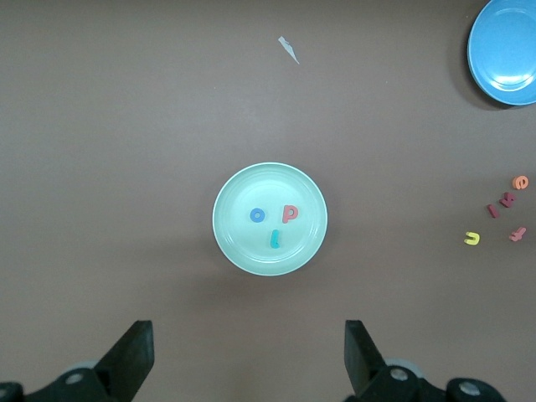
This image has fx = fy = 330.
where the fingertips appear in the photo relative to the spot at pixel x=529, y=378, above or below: Above
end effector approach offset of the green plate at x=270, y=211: 0.417 meters
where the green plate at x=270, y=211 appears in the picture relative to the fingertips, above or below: Above
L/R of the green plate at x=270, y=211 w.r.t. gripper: Right
